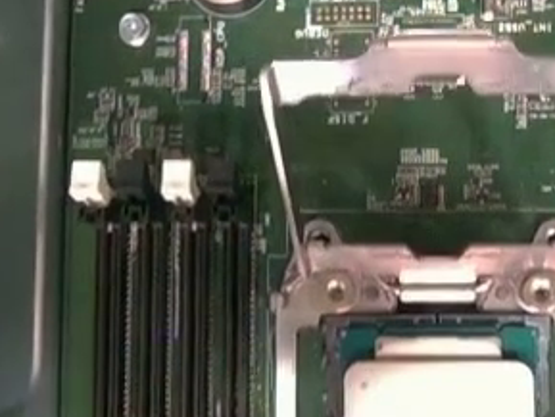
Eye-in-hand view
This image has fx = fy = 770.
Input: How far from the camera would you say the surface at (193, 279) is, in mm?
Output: 185 mm.
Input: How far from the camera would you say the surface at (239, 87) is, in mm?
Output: 190 mm.
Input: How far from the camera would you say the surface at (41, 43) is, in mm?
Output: 191 mm.
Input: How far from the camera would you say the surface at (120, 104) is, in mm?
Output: 195 mm.
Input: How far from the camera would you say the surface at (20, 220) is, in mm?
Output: 181 mm.
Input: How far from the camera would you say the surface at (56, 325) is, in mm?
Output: 190 mm.
